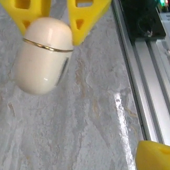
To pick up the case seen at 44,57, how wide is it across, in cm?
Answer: 2.8 cm
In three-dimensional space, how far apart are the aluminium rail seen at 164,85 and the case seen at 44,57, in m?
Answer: 0.310 m
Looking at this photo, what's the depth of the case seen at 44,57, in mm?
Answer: 103 mm
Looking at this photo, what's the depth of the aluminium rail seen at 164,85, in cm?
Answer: 35.1 cm
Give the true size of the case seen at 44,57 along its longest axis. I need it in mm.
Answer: 42 mm
